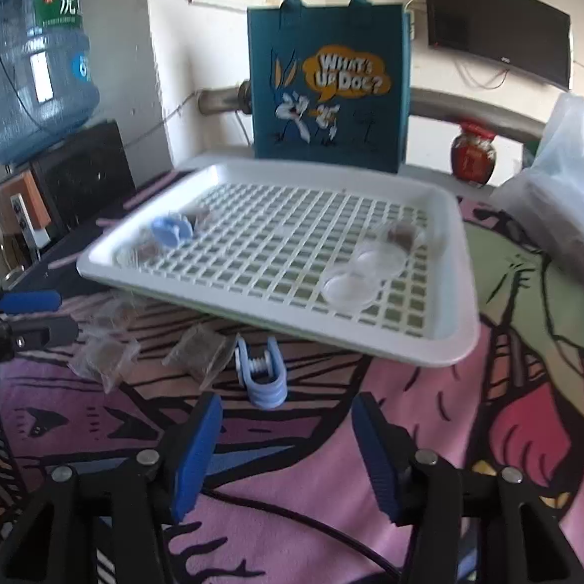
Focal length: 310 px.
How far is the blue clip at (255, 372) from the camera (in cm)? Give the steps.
Physical size: about 2.6 cm
Edge pixels: (237, 373), (285, 371)
Size in the image = sqrt((285 - 237)^2 + (373 - 371)^2) = 48 px
Depth = focal length * physical size / size in the image = 310 * 2.6 / 48 = 16.8 cm
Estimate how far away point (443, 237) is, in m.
0.23
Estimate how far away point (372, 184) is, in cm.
31.9
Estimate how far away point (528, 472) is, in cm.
11.6
